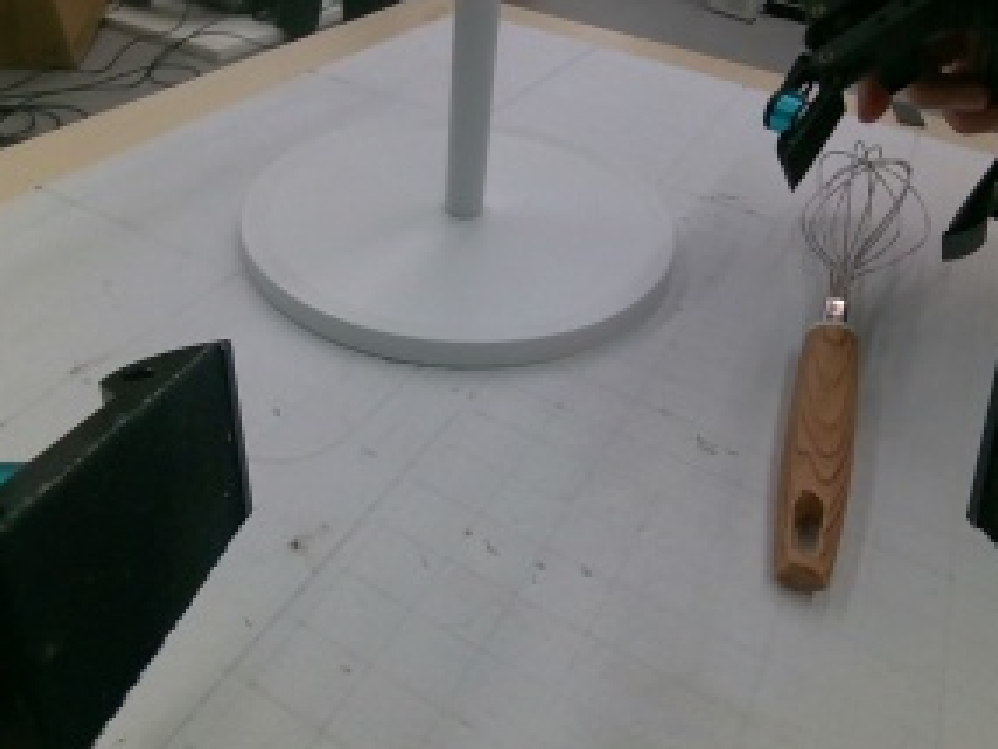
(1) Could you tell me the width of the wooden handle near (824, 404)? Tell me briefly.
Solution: Approximately 23 millimetres.
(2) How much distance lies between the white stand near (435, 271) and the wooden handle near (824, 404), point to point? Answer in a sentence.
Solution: I get 168 millimetres.
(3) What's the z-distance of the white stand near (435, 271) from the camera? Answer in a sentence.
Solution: It's 334 millimetres away.
